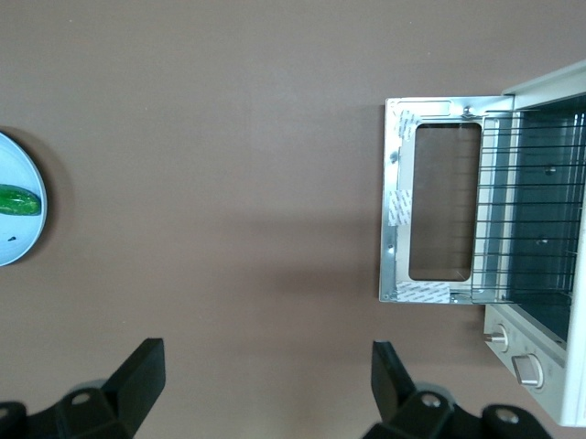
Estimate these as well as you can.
1. Straight-line distance, gripper fingertips to the oven located at (485,173)?
[A] 21.7 centimeters
[B] 10.8 centimeters
[C] 43.6 centimeters
C
